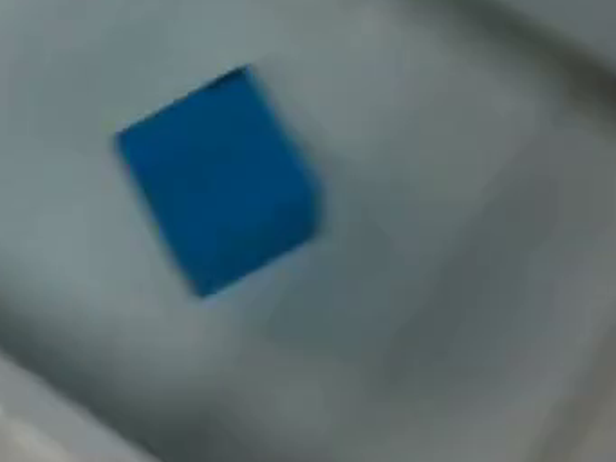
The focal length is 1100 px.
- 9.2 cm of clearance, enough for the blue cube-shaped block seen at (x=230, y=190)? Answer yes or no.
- Yes
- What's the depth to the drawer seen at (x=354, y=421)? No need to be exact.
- Around 37 cm
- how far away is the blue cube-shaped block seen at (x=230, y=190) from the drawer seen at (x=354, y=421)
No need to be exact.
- Around 9 cm
